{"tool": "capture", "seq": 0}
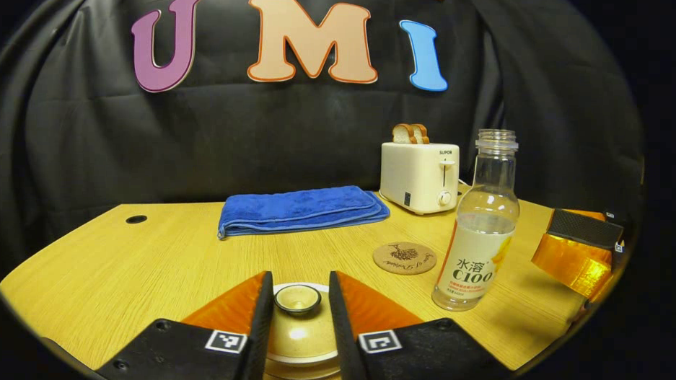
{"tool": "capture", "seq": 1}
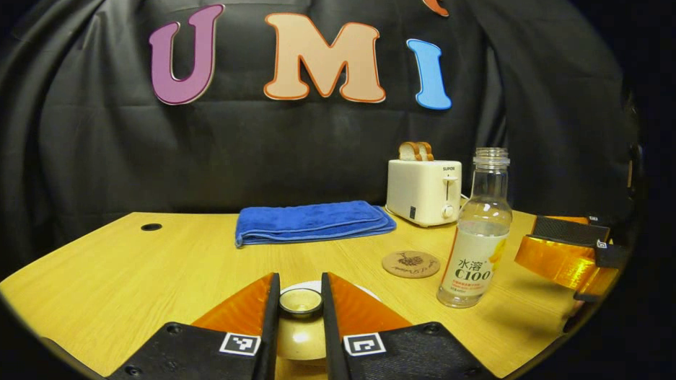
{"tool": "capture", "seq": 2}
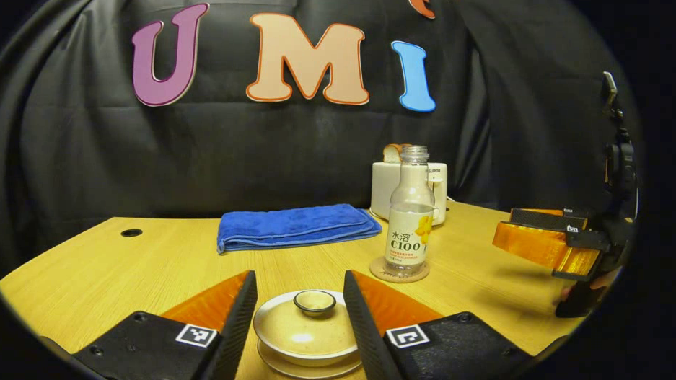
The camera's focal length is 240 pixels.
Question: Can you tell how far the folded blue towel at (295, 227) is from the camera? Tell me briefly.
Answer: Maybe 47 cm.

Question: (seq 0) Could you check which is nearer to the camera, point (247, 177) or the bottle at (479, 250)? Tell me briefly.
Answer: the bottle at (479, 250)

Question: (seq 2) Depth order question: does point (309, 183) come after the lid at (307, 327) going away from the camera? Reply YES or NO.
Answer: YES.

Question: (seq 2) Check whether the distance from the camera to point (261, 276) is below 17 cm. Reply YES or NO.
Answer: NO.

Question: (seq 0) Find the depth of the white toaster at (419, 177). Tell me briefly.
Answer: Roughly 44 cm from the viewpoint.

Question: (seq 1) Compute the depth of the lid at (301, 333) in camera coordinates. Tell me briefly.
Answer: Roughly 10 cm.

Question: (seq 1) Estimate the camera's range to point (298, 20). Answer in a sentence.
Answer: I'd say 47 cm.

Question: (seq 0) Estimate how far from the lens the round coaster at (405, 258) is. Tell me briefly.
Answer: Close to 29 cm.

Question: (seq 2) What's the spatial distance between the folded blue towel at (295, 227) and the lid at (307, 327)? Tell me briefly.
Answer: roughly 36 cm

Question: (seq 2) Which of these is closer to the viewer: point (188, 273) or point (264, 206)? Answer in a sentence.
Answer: Point (188, 273) is nearer the lens.

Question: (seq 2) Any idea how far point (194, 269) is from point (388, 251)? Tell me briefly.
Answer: About 29 cm, straight-line.

